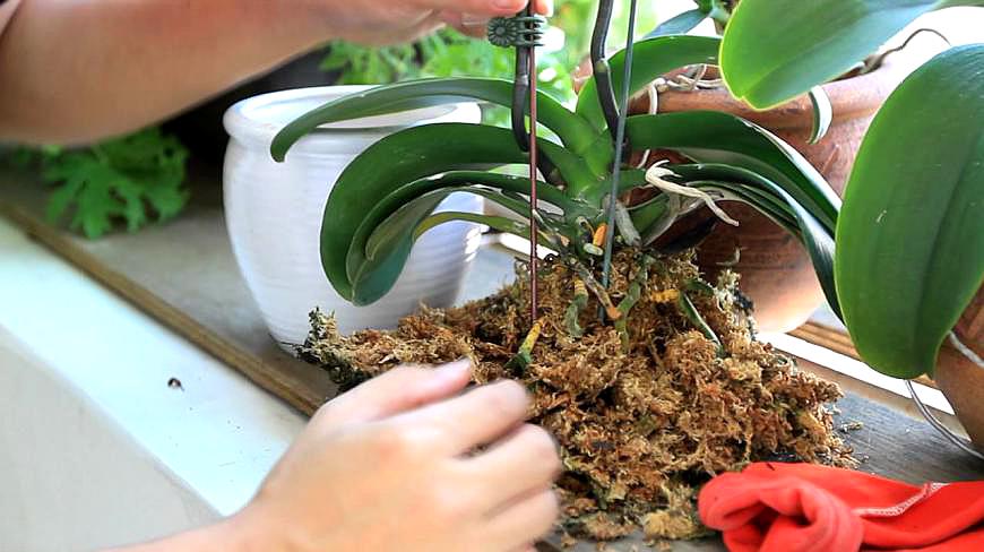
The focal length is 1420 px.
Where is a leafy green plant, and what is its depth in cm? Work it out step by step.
Position in the image: (571, 172)
Edge pixels: (277, 154), (806, 163)
Span in pixels = √((806 − 277)² + (163 − 154)²) = 529 px
Real span ≈ 30.7 cm
Distance = focal length × real span / span in pixels = 1420 × 30.7 / 529 = 82.4 cm
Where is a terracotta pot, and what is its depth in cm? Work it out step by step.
Position in the image: (759, 234)
Edge pixels: (759, 327), (825, 85)
Span in pixels = √((825 − 759)² + (327 − 85)²) = 251 px
Real span ≈ 16.0 cm
Distance = focal length × real span / span in pixels = 1420 × 16.0 / 251 = 90.5 cm
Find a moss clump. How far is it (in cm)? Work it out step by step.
Position in the image: (622, 387)
Edge pixels: (314, 319), (848, 450)
Span in pixels = √((848 − 314)² + (450 − 319)²) = 550 px
Real span ≈ 30.0 cm
Distance = focal length × real span / span in pixels = 1420 × 30.0 / 550 = 77.5 cm
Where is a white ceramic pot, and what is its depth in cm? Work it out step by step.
Position in the image: (300, 206)
Edge pixels: (225, 127), (447, 305)
Span in pixels = √((447 − 225)² + (305 − 127)²) = 285 px
Real span ≈ 18.4 cm
Distance = focal length × real span / span in pixels = 1420 × 18.4 / 285 = 91.7 cm
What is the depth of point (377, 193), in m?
0.85
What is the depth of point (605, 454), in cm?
75.1
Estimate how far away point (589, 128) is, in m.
0.82
